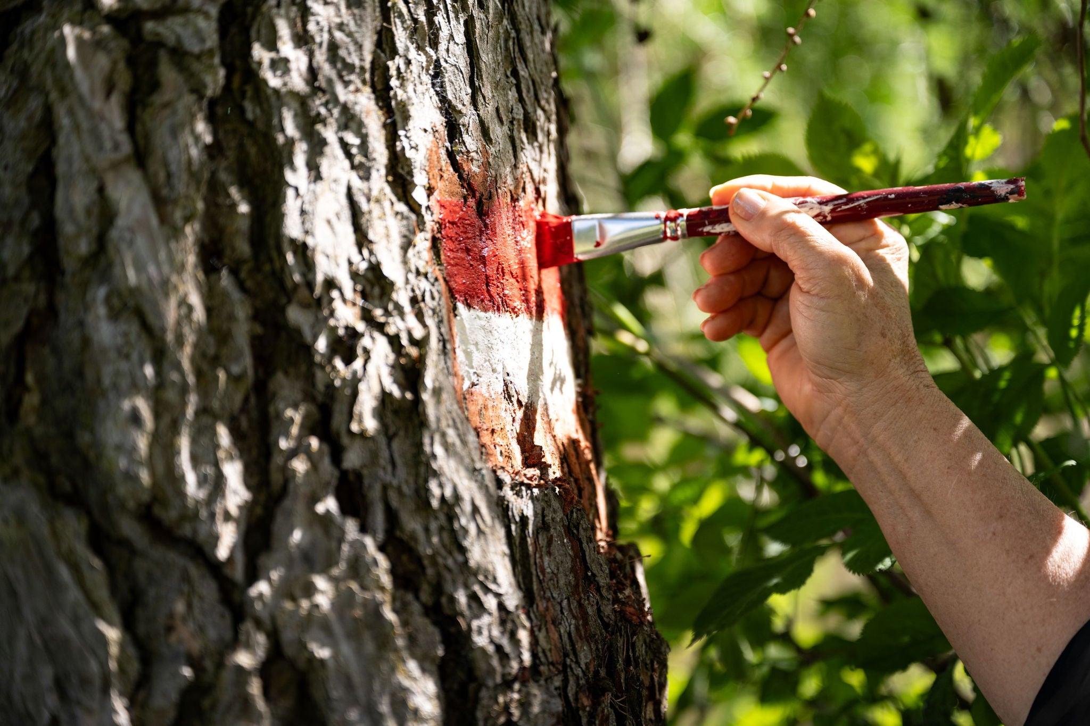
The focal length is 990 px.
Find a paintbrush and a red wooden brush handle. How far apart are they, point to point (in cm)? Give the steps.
Paintbrush: at (716, 220), depth ≈ 49.4 cm
Red wooden brush handle: at (869, 205), depth ≈ 47.4 cm
Difference in the image plane ≈ 6.9 cm
Depth difference = 49.4 - 47.4 = 2.0 cm
Straight-line distance = √(difference in the image plane² + depth difference²) = √(6.9² + 2.0²) = 7.2 cm
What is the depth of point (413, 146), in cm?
36.7
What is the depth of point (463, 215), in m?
0.39
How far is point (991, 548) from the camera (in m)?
0.42
